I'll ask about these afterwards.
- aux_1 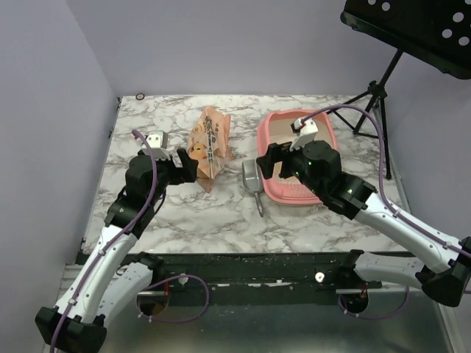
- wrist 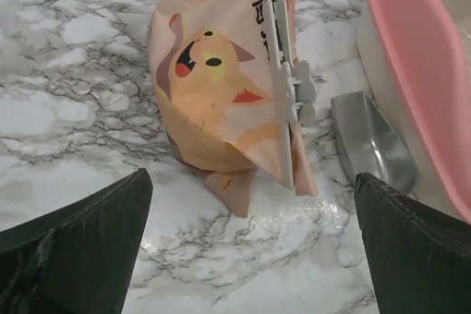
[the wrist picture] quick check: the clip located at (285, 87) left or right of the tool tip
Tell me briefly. Aligning the TCP with the clip located at (285, 87) requires a shift to the right.
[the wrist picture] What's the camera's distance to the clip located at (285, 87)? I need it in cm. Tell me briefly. The clip located at (285, 87) has a depth from the camera of 27.1 centimetres.
